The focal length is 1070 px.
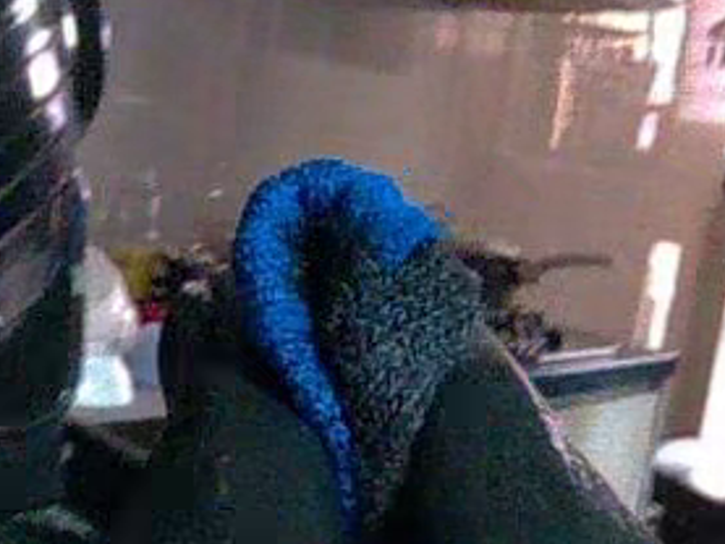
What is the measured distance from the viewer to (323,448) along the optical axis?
0.233 ft

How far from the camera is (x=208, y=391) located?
0.232 ft

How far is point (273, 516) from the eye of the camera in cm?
6.4

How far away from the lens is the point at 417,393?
7.3 cm

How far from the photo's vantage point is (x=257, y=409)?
7.1 cm

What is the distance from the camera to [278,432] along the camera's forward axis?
0.07 m

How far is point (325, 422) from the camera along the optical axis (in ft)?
0.23

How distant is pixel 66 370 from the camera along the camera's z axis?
1.327 feet

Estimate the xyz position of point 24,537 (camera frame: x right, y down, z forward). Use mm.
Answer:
(-131, 103, 404)

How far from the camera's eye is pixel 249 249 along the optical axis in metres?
0.08
